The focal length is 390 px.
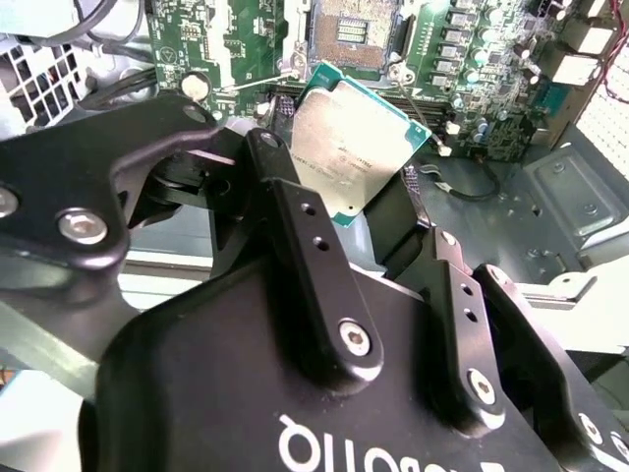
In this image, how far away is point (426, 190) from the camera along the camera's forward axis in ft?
1.006

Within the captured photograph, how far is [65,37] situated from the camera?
0.685 ft

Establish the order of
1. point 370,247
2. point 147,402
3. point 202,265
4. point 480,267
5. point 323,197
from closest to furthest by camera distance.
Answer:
point 147,402, point 480,267, point 323,197, point 202,265, point 370,247

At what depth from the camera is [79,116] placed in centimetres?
30.3

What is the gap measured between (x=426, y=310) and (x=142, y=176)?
0.248ft

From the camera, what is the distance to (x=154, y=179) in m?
0.102

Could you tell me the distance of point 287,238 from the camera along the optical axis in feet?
0.269

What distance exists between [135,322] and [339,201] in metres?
0.109

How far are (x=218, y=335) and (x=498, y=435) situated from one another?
2.35 inches

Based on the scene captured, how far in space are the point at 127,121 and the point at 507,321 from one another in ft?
0.376

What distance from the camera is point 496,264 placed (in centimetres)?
25.2

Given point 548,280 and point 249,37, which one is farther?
point 249,37

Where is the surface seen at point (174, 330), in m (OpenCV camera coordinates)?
(-0.021, 0.015, 0.060)

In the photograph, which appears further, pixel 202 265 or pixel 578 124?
pixel 578 124

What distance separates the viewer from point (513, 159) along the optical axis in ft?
1.098

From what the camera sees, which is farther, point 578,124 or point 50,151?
point 578,124

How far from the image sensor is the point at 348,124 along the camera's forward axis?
0.138m

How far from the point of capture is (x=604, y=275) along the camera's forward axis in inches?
8.53

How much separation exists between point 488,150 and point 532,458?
0.297m

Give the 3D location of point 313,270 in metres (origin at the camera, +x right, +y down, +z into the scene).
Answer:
(0.000, 0.007, 0.076)

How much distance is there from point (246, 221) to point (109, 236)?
42 millimetres

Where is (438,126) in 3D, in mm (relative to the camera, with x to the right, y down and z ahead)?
(101, -87, 312)

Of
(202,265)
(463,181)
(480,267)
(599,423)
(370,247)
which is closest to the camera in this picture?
(599,423)
